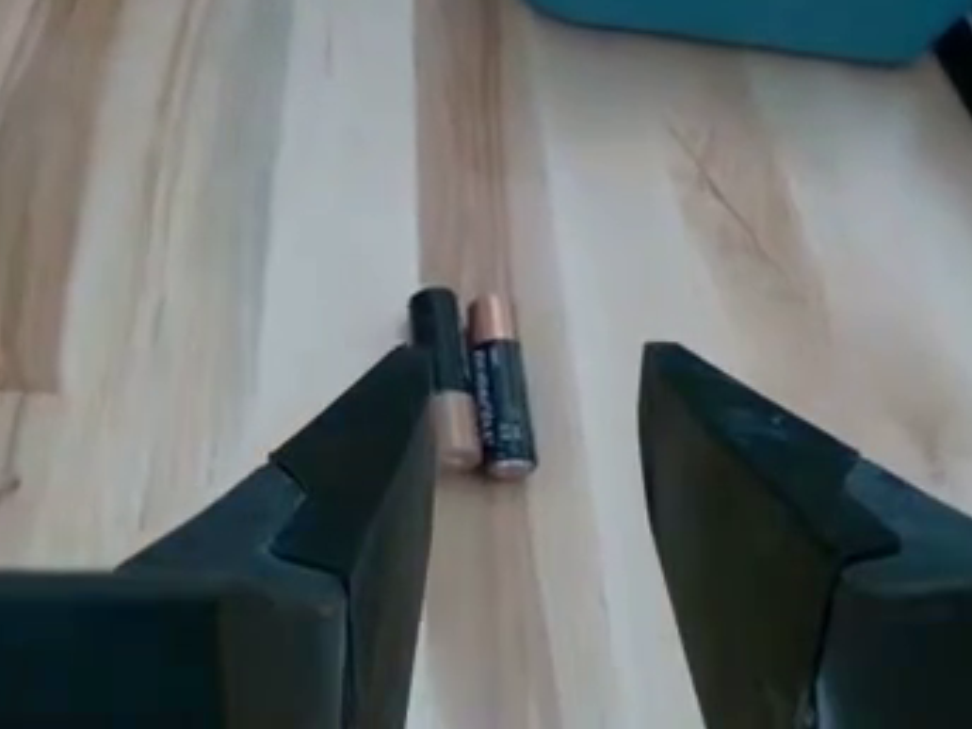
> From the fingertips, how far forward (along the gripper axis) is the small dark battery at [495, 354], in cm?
Roughly 11.6 centimeters.
